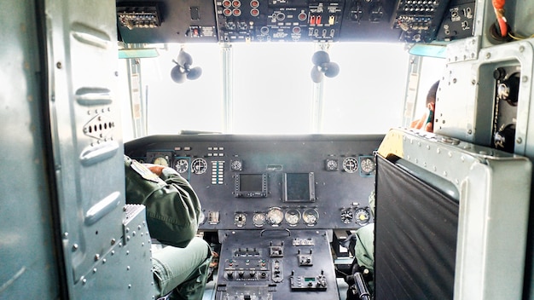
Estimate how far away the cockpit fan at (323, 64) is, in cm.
289.3
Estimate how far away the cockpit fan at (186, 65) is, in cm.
294.7
